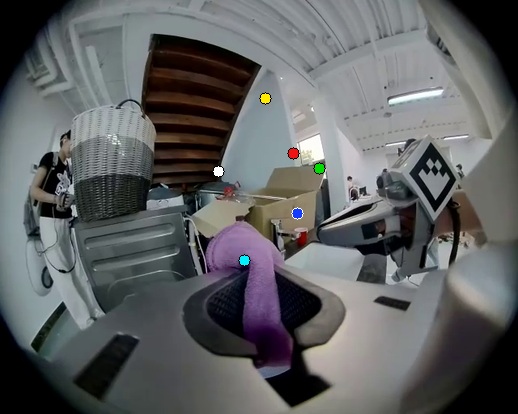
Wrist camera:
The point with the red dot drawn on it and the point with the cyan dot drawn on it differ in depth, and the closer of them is the point with the cyan dot drawn on it.
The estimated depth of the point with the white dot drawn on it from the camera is 2240 millimetres.
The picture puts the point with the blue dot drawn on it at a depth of 724 millimetres.
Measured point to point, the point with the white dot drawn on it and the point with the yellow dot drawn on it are 1495 millimetres apart.
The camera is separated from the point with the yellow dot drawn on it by 1203 millimetres.
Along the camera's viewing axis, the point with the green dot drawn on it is 936 millimetres out.
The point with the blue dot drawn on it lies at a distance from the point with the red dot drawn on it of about 710 millimetres.
